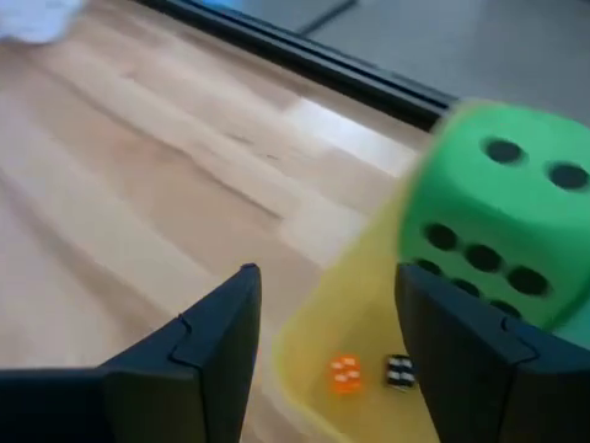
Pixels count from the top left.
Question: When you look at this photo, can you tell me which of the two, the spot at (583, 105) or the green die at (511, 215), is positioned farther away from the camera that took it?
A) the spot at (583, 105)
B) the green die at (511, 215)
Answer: A

